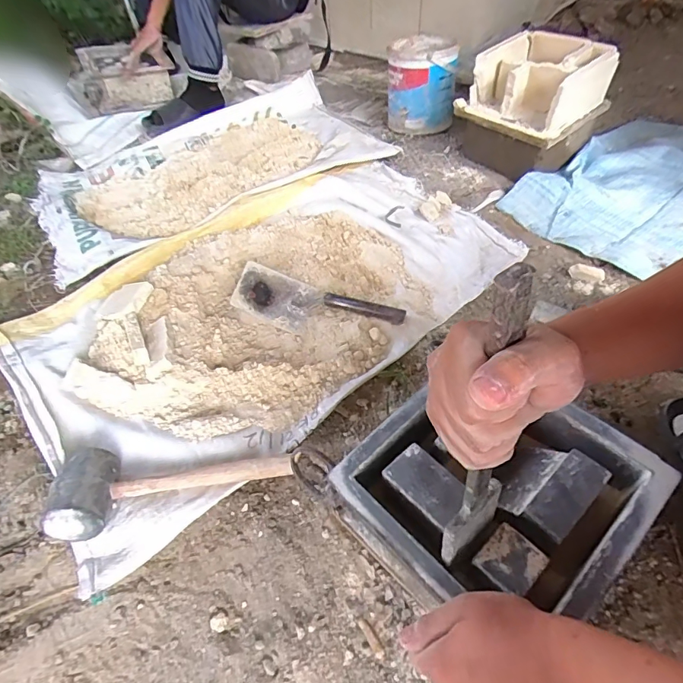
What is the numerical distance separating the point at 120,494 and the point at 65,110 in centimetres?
112.5

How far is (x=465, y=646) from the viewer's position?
0.33m

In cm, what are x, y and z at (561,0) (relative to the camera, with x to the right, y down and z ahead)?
(96.5, -149.5, 193.8)

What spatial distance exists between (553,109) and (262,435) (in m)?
0.85

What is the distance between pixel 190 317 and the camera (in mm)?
719

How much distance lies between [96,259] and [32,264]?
15.4 cm

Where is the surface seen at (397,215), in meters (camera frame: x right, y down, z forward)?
(0.119, -0.267, 0.939)

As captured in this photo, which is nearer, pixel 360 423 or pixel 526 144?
pixel 360 423

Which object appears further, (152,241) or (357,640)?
(152,241)

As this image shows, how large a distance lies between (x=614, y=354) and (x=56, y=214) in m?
1.04

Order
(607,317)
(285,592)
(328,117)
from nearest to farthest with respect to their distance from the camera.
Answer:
(607,317)
(285,592)
(328,117)

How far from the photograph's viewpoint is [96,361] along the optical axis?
0.67 m

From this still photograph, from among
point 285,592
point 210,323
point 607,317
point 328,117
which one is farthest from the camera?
point 328,117

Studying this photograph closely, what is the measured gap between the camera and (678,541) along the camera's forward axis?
0.49 meters

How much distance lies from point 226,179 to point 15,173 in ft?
1.82

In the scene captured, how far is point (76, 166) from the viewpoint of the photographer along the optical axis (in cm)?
112.7

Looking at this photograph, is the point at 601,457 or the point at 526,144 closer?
the point at 601,457

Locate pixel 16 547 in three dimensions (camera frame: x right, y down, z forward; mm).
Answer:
(-394, 250, 536)

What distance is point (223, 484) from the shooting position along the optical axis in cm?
55.4

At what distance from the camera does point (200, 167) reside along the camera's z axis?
1053mm

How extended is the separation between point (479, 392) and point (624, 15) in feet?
7.43

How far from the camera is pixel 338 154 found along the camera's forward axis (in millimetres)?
1070

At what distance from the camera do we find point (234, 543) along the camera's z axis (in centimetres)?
53.6
